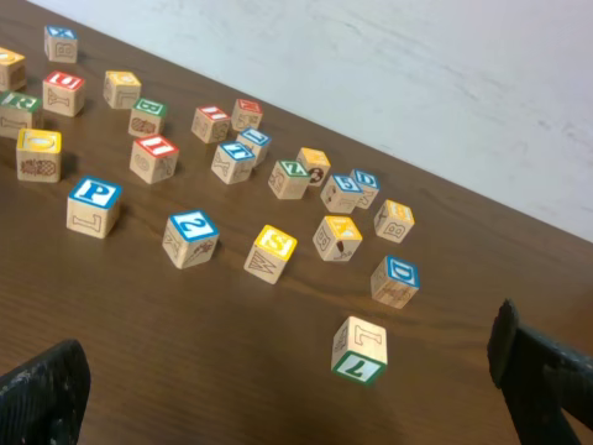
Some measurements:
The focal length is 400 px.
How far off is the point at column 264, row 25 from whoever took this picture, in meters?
0.540m.
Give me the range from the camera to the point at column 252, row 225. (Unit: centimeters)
37.7cm.
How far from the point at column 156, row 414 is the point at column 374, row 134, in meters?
0.494m.
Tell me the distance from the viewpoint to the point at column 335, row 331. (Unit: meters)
0.319m.
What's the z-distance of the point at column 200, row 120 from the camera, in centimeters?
44.1cm.
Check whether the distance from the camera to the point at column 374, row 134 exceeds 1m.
No.
